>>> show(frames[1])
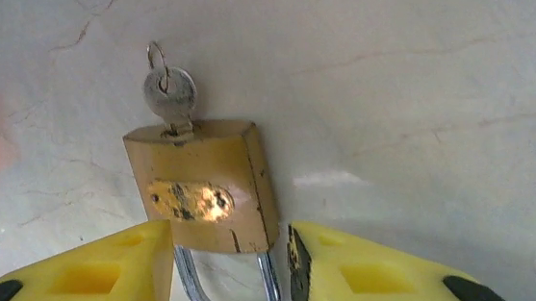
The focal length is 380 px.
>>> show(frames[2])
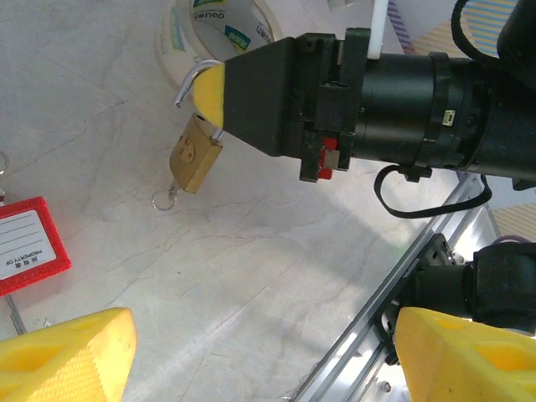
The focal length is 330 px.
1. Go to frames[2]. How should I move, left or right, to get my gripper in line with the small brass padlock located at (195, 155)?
left
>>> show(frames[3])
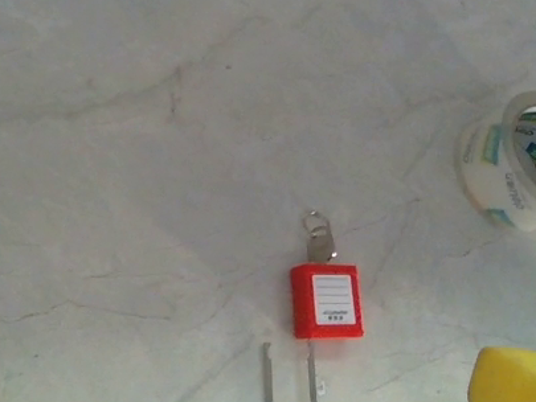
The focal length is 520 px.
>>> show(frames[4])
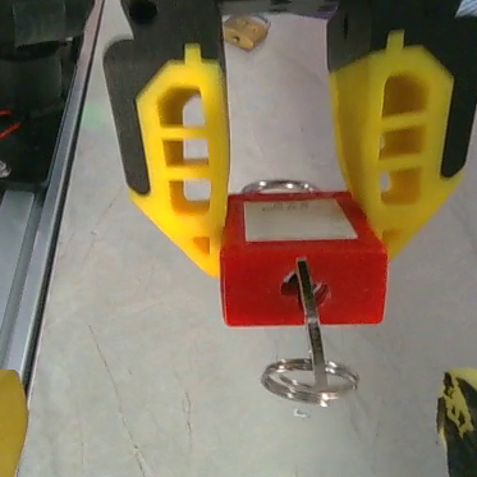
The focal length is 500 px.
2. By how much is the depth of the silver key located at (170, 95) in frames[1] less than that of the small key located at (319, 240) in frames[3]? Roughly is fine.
0.23 m
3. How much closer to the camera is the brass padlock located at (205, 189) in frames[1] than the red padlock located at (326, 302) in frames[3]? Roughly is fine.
0.20 m
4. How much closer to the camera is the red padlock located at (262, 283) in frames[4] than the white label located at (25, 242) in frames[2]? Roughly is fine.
0.06 m
